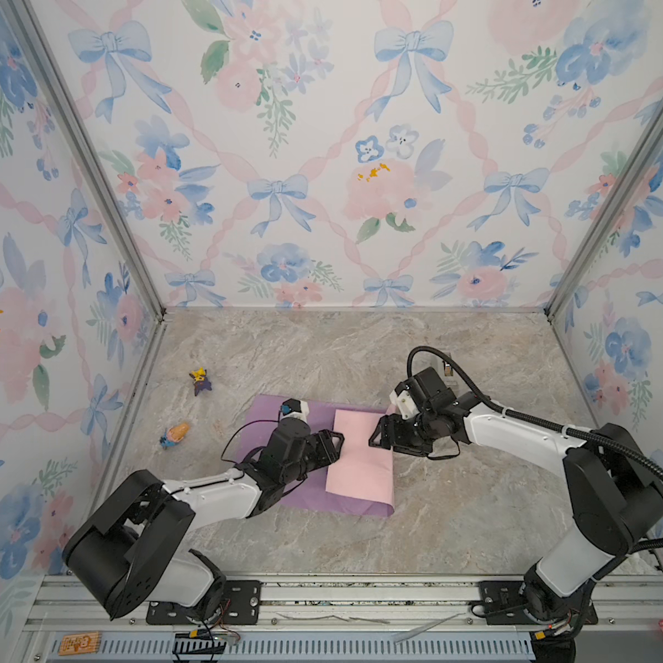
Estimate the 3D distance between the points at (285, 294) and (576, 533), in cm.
93.9
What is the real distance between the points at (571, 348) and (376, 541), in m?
0.818
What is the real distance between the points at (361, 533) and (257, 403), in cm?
39.6
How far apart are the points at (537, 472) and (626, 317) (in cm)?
43.2
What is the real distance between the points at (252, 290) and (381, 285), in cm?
38.7
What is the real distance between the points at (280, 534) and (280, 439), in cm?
27.2
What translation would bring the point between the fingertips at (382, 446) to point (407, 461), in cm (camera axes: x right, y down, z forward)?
6.1, 4.4, 3.7
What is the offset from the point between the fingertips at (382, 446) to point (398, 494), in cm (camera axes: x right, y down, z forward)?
3.2, 10.1, -1.4
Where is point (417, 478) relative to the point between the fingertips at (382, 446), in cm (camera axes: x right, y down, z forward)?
8.0, 7.3, 1.0
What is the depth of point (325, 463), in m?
0.793
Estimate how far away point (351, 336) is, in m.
1.186
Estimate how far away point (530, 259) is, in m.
1.155
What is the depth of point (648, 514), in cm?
47.5
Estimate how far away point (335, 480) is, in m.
0.821
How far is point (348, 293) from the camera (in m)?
1.244
